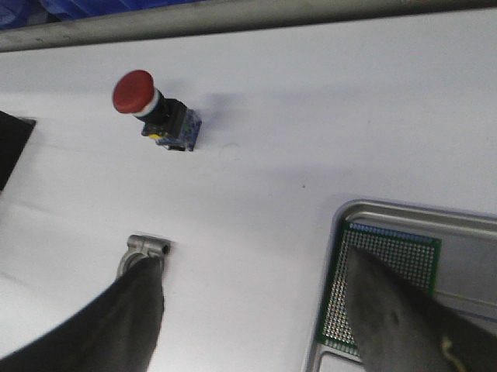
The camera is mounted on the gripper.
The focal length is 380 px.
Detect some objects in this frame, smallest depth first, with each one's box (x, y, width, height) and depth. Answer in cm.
- metal tray: [305, 200, 192, 172]; 22.1 cm
- green perforated circuit board: [315, 222, 126, 134]; 23.6 cm
- bottle with red cap: [113, 70, 88, 81]; 32.1 cm

